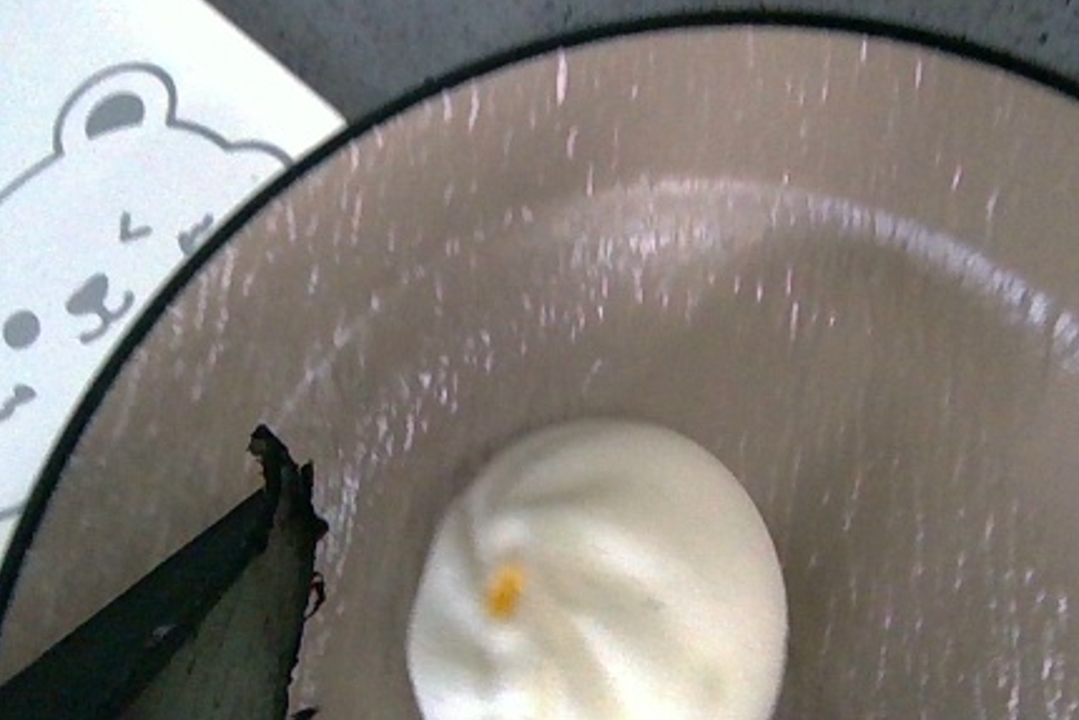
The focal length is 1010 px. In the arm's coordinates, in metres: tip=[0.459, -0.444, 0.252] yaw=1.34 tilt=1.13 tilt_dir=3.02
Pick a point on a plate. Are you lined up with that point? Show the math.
Plate: pixel (939, 299)
Where the gripper would land if lowered straight down: (753, 641)
Offset right in the image ≈ 0.034 m
Offset up in the image ≈ 0.053 m
Image right, in the arm's axes = (cos(yaw), sin(yaw)) = (cos(1.34), sin(1.34)) = (0.229, 0.973)
Image up, in the arm's axes = (-sin(yaw), cos(yaw)) = (-0.973, 0.229)
Move = offset right × image right + offset up × image up = 0.034 × (0.229, 0.973) + 0.053 × (-0.973, 0.229) = (-0.044, 0.045) m
New position = tip + move = (0.459, -0.444) + (-0.044, 0.045) = (0.415, -0.399) m
Distance to move = √((-0.044)² + 0.045²) = 0.063 m
Lined up (within 0.02 m)? 0.063 ≥ 0.02, so no
